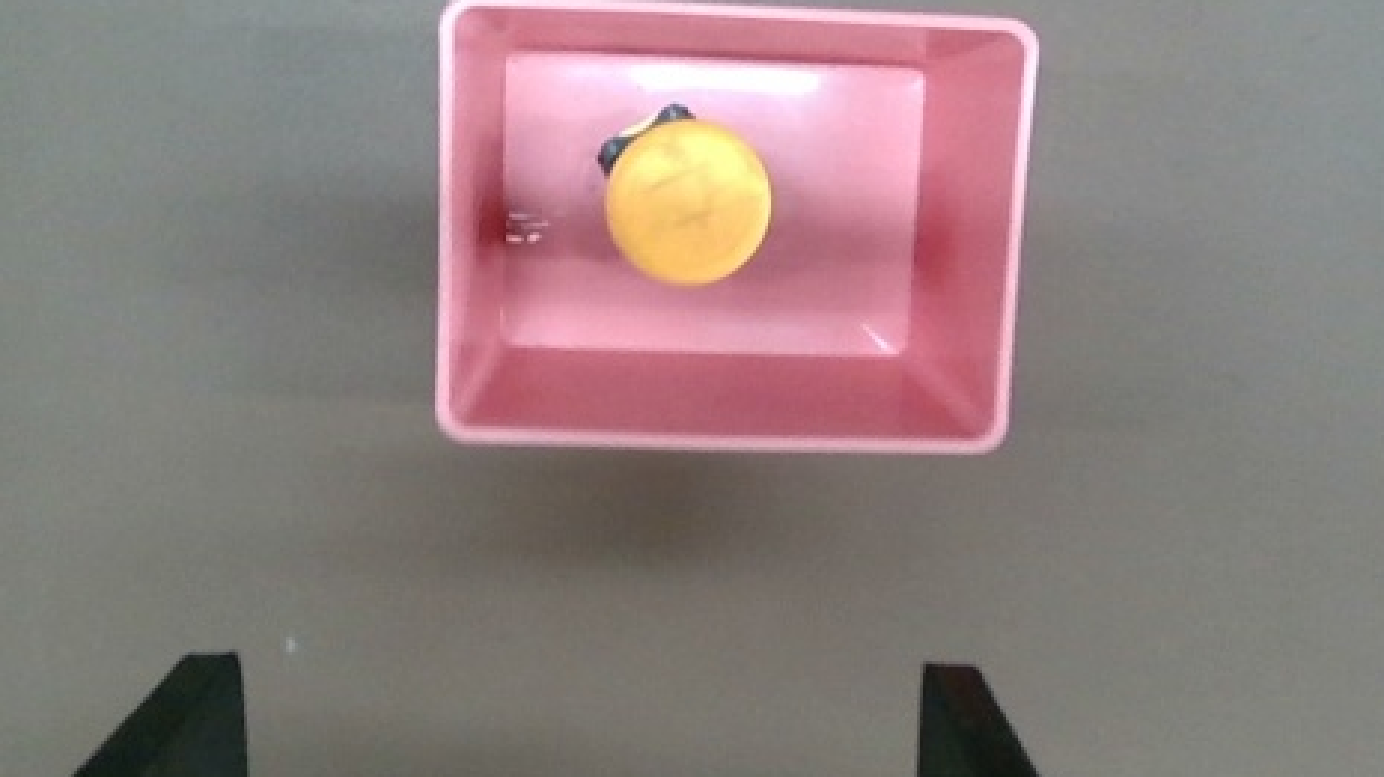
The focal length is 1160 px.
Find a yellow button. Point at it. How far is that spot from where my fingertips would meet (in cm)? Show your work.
Where the fingertips would meet: pixel (592, 692), depth ≈ 16.4 cm
Yellow button: pixel (692, 194), depth ≈ 26.8 cm
Ahead = object depth - fingertip depth = 26.8 - 16.4 = 10.4 cm
Right of the fingertips ≈ 1.6 cm
Down from the fingertips ≈ -7.8 cm
Total distance = √(ahead² + right² + down²) = √(10.4² + 1.6² + (-7.8)²) = 13.1 cm
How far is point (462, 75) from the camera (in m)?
0.281
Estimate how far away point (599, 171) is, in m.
0.346
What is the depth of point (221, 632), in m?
0.360
